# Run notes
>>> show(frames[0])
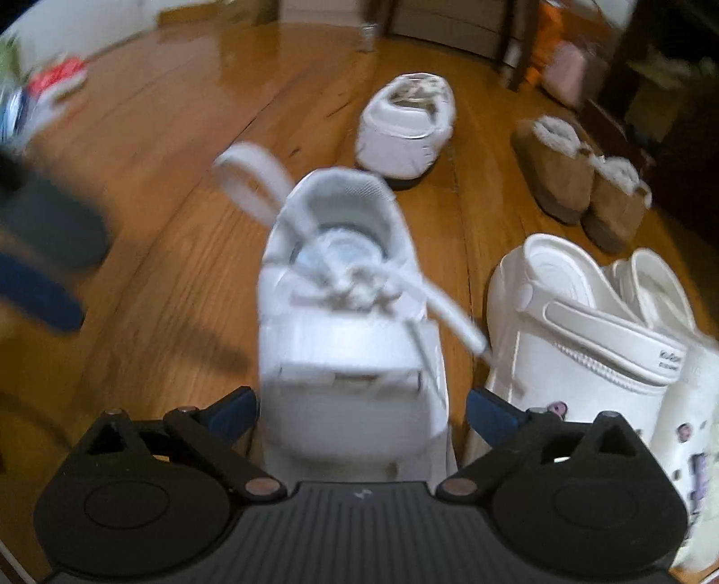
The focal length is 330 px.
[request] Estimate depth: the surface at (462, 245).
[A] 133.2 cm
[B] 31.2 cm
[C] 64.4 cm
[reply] B
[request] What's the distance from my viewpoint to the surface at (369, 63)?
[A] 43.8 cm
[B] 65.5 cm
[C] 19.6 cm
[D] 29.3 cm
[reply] B
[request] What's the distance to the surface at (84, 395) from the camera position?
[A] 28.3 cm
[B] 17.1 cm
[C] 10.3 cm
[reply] B
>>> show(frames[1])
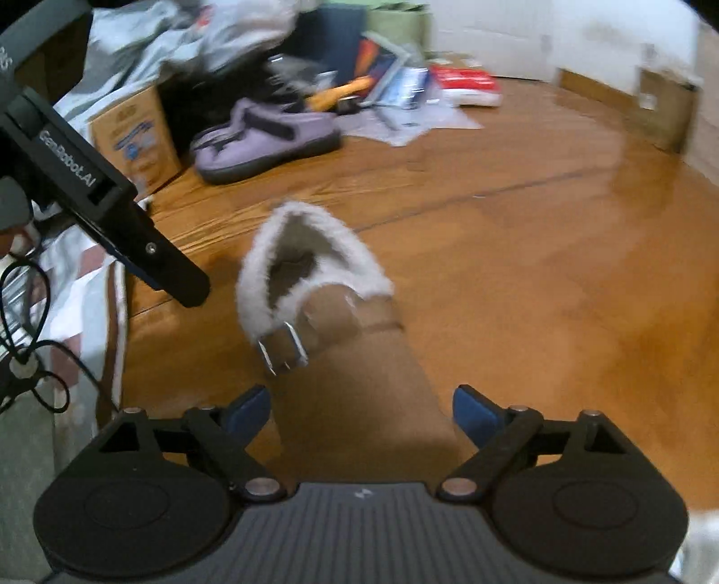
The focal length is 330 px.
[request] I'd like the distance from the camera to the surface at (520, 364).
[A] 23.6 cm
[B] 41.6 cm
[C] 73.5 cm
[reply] A
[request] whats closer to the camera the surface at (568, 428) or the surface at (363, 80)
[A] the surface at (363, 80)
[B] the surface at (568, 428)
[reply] B
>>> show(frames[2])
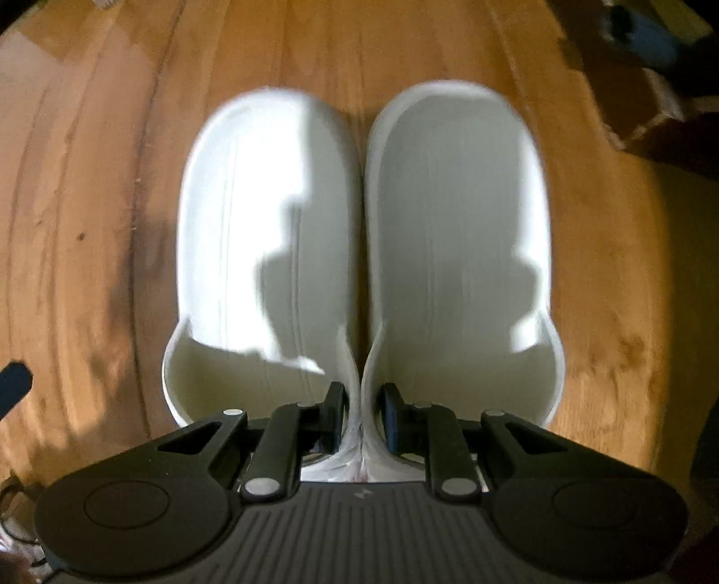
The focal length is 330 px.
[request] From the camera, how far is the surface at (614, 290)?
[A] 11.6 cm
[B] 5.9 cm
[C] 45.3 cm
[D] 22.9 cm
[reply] D
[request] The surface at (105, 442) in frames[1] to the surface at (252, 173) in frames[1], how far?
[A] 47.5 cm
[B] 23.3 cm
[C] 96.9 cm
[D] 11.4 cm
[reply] A
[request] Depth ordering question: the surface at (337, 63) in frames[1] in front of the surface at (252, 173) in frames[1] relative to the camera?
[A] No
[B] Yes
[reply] A
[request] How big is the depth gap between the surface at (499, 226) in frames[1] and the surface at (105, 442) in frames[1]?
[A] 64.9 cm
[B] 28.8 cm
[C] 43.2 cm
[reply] B
